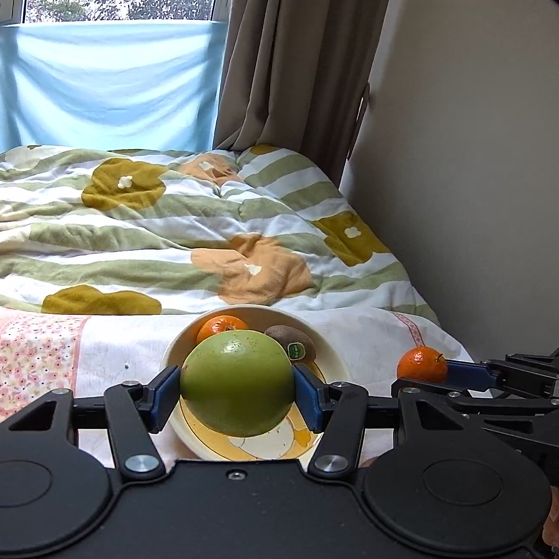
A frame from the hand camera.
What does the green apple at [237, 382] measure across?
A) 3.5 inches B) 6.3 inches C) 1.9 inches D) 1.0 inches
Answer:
C)
